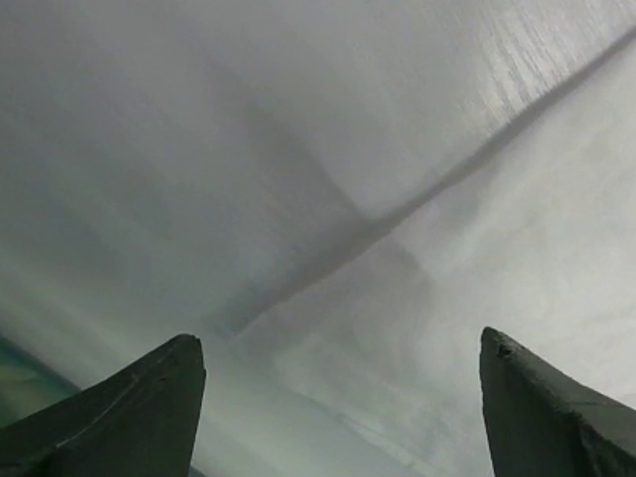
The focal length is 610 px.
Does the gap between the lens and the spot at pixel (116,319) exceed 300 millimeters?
Nope
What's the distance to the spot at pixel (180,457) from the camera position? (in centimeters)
I'd say 12.7 centimeters.
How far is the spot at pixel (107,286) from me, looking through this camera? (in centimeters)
Close to 16.5 centimeters.
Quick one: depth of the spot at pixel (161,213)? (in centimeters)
It's about 15.1 centimeters away.
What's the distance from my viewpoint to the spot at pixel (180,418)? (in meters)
I'd estimate 0.127 meters.
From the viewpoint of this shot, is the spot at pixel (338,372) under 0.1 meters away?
Nope
